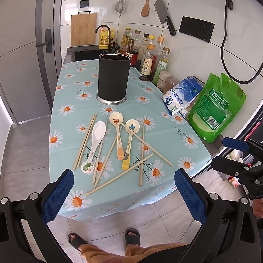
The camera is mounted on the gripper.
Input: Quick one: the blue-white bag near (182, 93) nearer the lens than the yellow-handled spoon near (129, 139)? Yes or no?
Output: No
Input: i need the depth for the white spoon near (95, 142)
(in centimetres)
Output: 31.5 cm
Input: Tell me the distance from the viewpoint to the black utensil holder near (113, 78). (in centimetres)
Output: 36.9 cm
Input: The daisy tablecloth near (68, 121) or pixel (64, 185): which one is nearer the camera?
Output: Pixel (64, 185)
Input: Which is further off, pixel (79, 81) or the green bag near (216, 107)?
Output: Pixel (79, 81)
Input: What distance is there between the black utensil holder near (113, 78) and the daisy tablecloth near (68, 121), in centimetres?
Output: 19.8 cm
